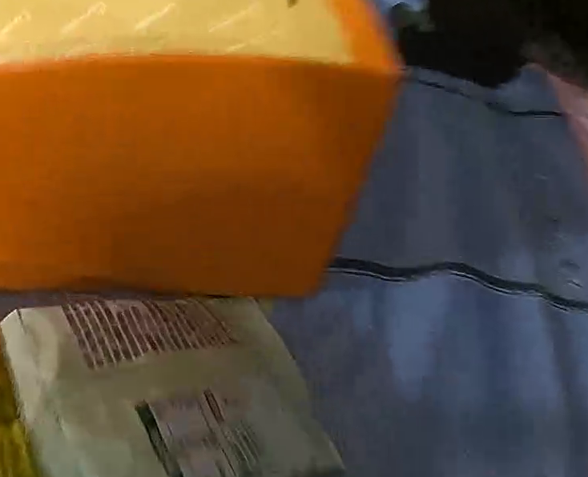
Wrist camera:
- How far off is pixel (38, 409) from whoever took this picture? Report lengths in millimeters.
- 117 mm.
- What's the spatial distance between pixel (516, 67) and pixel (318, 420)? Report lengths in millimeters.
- 306 mm.
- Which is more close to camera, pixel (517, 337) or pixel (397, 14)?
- Pixel (517, 337).
